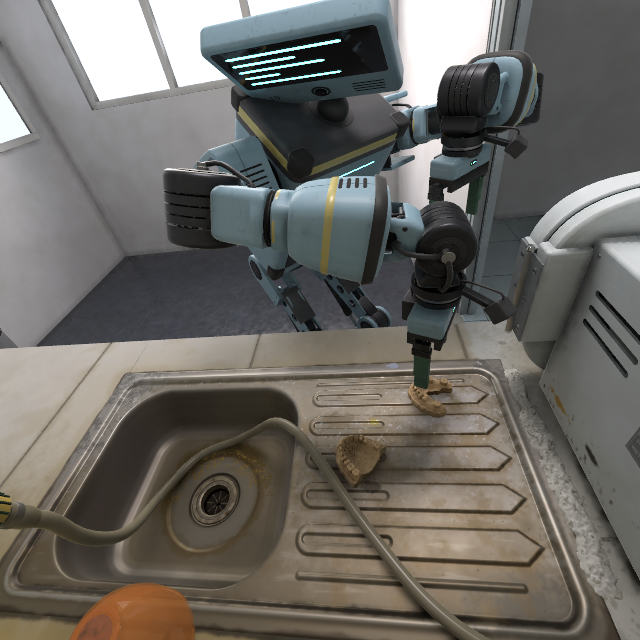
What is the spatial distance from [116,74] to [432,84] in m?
2.083

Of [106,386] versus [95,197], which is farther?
[95,197]

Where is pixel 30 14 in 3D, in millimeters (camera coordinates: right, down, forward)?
(-1718, -1813, 2033)

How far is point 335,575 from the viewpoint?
438 millimetres

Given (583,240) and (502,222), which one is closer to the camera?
(583,240)

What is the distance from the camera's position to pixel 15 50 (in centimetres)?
215.5

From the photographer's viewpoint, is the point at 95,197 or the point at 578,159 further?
the point at 95,197

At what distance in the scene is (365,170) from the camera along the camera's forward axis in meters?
0.861

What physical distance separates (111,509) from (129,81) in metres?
2.702

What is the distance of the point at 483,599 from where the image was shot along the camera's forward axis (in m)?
0.401

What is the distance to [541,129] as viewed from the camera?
220.4 centimetres

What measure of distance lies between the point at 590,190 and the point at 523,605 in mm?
494

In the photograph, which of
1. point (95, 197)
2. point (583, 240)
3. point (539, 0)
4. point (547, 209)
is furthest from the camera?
point (95, 197)

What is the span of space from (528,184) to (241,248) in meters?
2.212

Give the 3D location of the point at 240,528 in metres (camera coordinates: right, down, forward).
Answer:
(-0.143, 0.375, 0.616)

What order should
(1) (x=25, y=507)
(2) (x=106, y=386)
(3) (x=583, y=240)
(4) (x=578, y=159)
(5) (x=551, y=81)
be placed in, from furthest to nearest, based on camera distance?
(4) (x=578, y=159) > (5) (x=551, y=81) > (2) (x=106, y=386) > (3) (x=583, y=240) > (1) (x=25, y=507)

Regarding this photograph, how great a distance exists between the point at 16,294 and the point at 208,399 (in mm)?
2190

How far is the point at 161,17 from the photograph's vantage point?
2.059 metres

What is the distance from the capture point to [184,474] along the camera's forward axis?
27.37 inches

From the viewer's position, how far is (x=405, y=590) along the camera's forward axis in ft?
1.371

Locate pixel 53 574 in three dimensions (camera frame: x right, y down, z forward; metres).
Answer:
(-0.381, 0.364, 0.490)

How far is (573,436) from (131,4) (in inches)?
116.21

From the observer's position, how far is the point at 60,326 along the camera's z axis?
2368 millimetres
